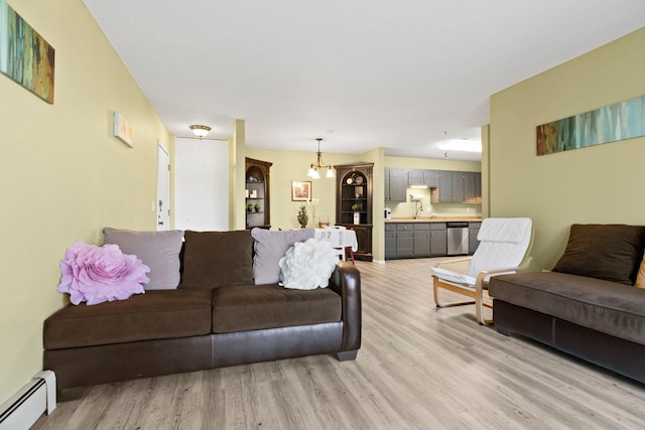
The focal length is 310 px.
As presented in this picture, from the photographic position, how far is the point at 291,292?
227 centimetres

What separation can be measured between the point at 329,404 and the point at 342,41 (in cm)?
271

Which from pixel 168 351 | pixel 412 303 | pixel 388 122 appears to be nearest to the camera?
pixel 168 351

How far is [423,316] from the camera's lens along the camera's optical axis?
327 centimetres

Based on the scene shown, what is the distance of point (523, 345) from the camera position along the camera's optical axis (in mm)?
2559

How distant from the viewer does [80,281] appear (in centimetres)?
191

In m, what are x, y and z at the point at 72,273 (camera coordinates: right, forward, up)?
(-1.57, 1.92, -0.37)

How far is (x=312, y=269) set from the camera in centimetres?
240

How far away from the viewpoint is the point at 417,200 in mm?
8234

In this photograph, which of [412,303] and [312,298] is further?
[412,303]

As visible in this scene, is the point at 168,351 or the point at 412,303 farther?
the point at 412,303

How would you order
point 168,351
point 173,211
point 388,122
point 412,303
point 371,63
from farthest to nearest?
point 173,211 > point 388,122 > point 412,303 > point 371,63 > point 168,351

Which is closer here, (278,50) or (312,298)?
(312,298)

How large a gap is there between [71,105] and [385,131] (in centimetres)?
455

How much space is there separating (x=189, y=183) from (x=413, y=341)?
5.08 meters

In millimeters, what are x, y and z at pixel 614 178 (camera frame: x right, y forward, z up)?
(2559, 2691, 318)

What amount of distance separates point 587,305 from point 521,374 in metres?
0.64

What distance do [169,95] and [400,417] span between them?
4.13m

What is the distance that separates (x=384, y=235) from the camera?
7.12m

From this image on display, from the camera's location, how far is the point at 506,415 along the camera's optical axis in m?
1.65

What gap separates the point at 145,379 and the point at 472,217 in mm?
8488

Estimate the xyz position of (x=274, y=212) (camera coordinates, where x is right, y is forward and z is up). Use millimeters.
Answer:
(-1107, 7094, 47)

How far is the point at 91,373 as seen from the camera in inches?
68.9
